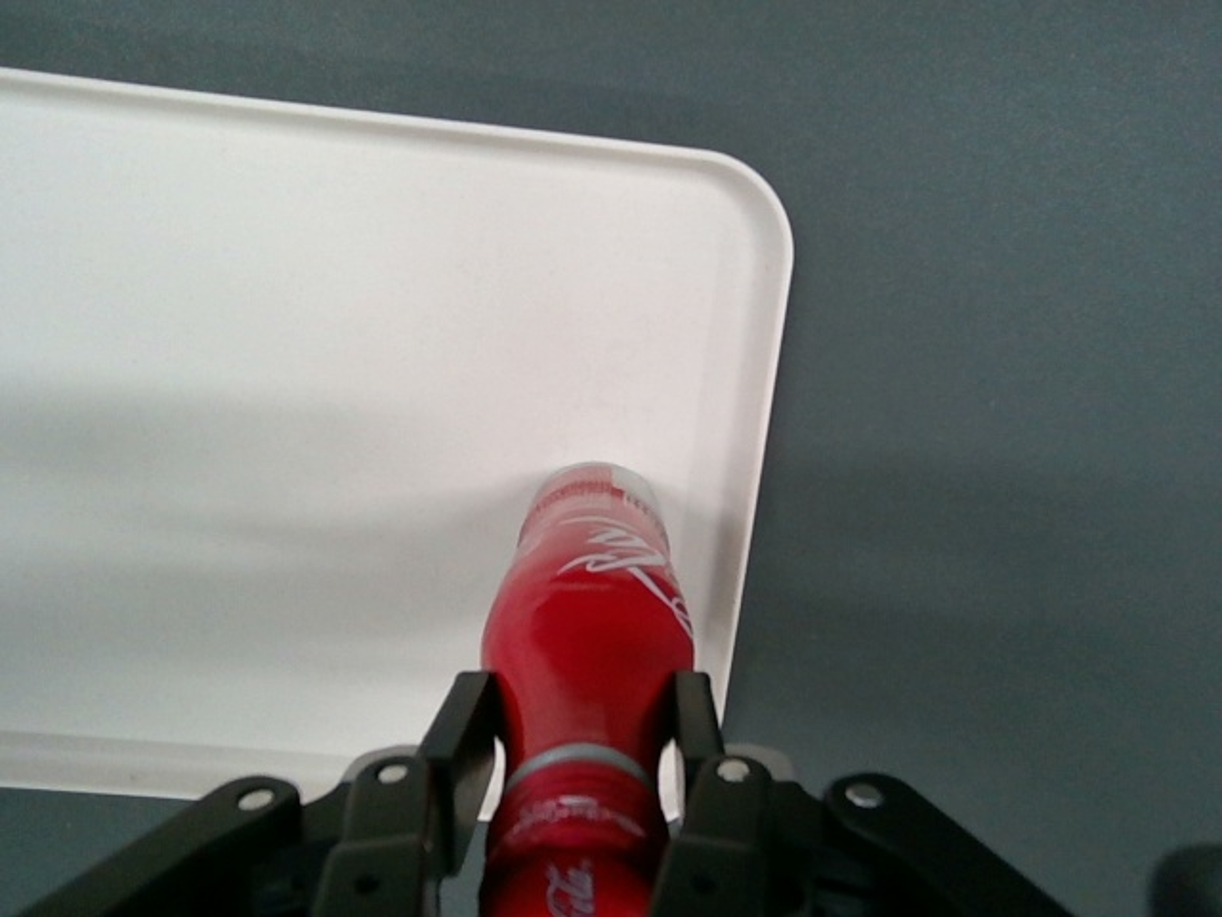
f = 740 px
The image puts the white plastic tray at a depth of 27 cm.
